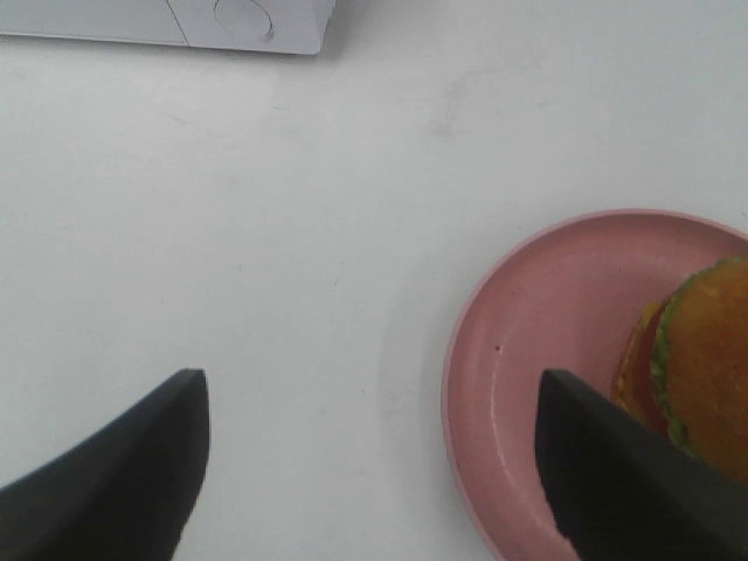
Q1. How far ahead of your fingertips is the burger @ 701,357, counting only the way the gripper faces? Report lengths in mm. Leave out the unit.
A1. 105

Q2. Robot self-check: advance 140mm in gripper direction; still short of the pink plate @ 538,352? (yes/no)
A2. Yes

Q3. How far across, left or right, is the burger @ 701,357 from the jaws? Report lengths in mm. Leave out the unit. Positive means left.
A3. -135

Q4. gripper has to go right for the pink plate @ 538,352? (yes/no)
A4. Yes

